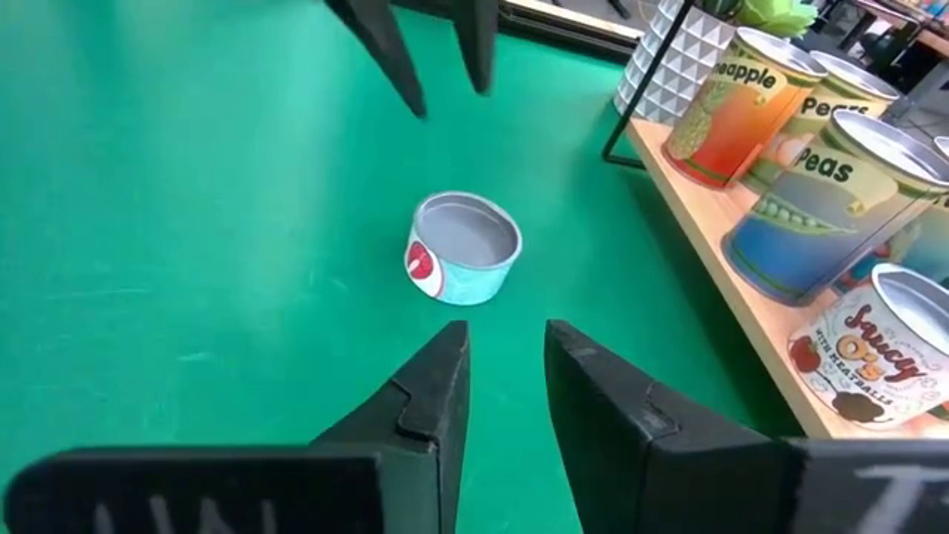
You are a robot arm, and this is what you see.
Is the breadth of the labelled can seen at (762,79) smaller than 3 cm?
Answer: no
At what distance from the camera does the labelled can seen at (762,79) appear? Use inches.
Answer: approx. 12.4 in
